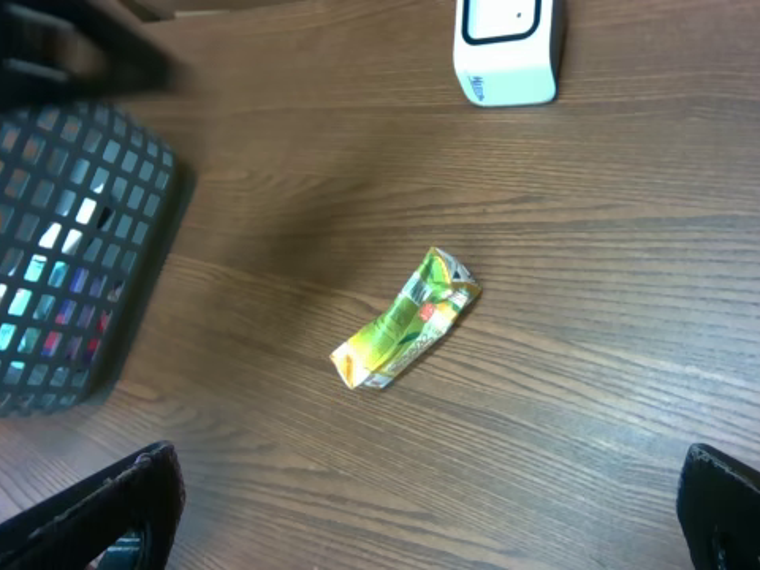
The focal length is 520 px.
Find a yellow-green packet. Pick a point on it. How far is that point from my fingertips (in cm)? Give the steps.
Where the fingertips would meet: at (426, 470), depth ~ 9.5 cm
Yellow-green packet: at (385, 347), depth ~ 41.8 cm
Forward = object depth - fingertip depth = 41.8 - 9.5 = 32.3 cm
Right of the fingertips ~ -3.4 cm
Down from the fingertips ~ 1.8 cm
Distance = sqrt(forward**2 + right**2 + down**2) = sqrt(32.3**2 + (-3.4)**2 + 1.8**2) = 32.5 cm
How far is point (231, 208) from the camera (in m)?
0.631
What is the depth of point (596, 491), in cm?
36.9
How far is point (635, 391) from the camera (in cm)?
37.7
